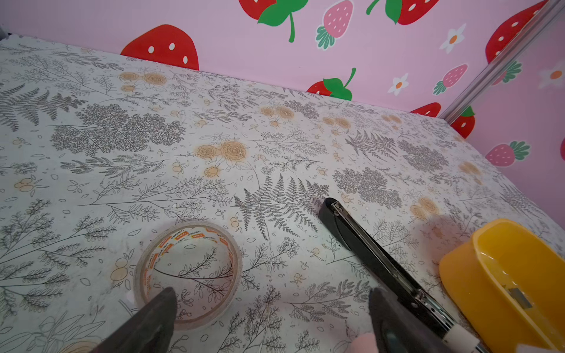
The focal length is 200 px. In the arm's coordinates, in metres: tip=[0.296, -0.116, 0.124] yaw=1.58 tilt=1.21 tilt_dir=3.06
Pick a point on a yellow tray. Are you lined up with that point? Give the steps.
Yellow tray: pixel (503, 274)
Going straight down, the gripper lands at: (240, 336)
Gap right in the picture: about 0.400 m
Gap up in the picture: about 0.082 m
Picture right, in the arm's axes = (cos(yaw), sin(yaw)) = (cos(1.58), sin(1.58)) = (-0.009, 1.000)
Picture up, in the arm's axes = (-sin(yaw), cos(yaw)) = (-1.000, -0.009)
Move = gap right * picture right + gap up * picture up = 0.400 * (-0.009, 1.000) + 0.082 * (-1.000, -0.009) = (-0.086, 0.399) m
New position = tip + move = (0.296, -0.116) + (-0.086, 0.399) = (0.210, 0.283) m
Length of the move = sqrt((-0.086)^2 + 0.399^2) = 0.408 m
Lined up (within 0.02 m)? 0.408 >= 0.02, so no
